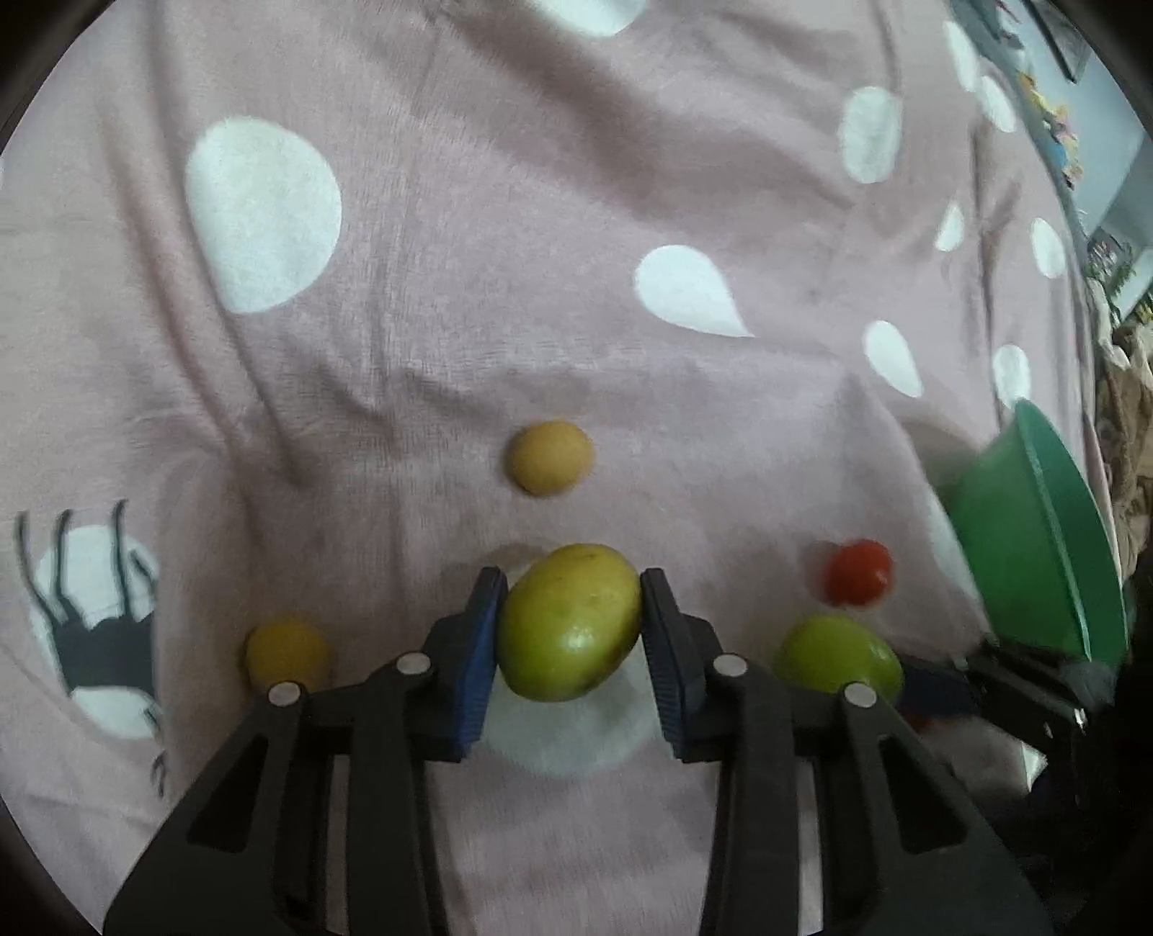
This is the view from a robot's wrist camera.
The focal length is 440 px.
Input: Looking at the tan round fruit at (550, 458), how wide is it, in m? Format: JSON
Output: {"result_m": 0.030}
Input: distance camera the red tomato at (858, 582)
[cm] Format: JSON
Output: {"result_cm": 14.3}
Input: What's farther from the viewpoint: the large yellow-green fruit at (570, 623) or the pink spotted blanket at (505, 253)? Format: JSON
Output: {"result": "pink spotted blanket"}
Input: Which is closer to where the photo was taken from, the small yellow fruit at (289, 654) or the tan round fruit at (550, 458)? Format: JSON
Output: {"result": "small yellow fruit"}
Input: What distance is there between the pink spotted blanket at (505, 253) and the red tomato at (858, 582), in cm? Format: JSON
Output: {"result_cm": 18.7}
